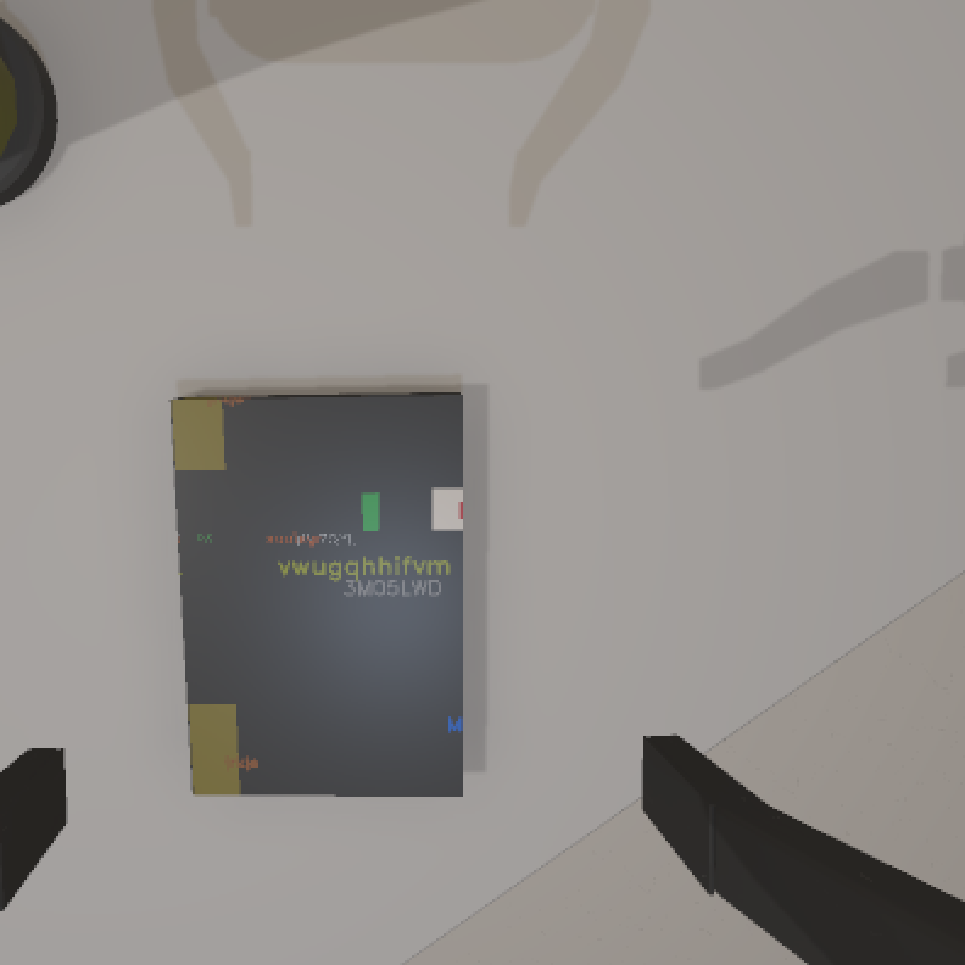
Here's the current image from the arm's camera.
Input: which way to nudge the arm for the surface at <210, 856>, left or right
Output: Left.
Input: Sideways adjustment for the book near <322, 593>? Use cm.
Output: 1.3 cm to the left.
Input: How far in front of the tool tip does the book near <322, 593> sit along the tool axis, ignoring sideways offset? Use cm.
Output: 29.0 cm.
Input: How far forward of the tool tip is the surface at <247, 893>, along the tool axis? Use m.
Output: 0.333 m.
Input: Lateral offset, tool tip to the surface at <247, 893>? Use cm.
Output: 5.7 cm to the left.
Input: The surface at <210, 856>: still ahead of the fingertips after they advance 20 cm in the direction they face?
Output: Yep.
